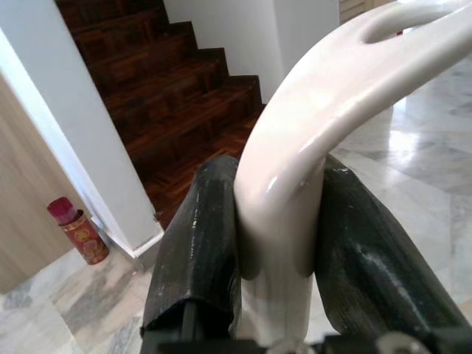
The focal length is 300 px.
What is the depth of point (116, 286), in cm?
112.0
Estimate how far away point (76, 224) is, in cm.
115.0
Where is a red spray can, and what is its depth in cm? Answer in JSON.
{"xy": [72, 220], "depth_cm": 114.5}
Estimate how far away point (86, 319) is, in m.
1.028
